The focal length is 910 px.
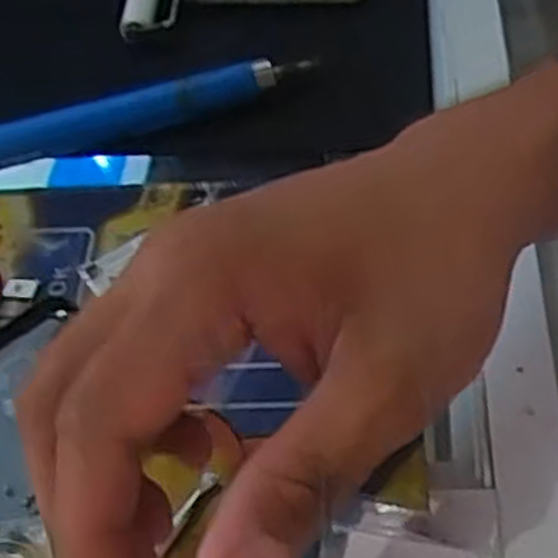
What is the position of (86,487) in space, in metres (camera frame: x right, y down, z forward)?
(-0.042, 0.046, 0.199)

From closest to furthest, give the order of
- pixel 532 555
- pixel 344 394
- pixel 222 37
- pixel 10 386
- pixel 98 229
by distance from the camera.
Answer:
pixel 344 394
pixel 532 555
pixel 10 386
pixel 98 229
pixel 222 37

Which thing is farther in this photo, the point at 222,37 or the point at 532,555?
the point at 222,37

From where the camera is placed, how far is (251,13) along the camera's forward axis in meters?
0.478

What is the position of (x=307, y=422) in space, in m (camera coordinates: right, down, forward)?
(0.006, 0.031, 0.197)

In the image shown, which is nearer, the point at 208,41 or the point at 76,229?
the point at 76,229

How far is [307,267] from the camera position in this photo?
0.683 feet

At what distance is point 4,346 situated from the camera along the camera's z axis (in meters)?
0.344

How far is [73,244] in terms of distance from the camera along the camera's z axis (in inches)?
15.02

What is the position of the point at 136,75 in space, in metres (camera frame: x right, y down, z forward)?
(-0.076, -0.110, 0.504)

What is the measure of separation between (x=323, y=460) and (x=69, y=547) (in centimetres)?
6.0

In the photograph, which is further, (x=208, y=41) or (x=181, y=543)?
(x=208, y=41)

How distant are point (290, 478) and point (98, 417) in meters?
0.044

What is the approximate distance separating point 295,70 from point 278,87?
0.013 m

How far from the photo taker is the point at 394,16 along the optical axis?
48.4cm

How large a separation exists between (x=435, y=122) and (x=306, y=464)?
120 millimetres

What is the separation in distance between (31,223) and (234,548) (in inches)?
9.50

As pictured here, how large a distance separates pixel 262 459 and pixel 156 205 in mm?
214

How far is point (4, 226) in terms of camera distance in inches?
15.35

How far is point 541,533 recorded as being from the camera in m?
0.281

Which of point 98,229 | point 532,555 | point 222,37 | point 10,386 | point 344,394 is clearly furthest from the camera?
point 222,37

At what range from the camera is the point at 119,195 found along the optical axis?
0.405 meters

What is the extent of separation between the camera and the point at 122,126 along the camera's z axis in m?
0.417
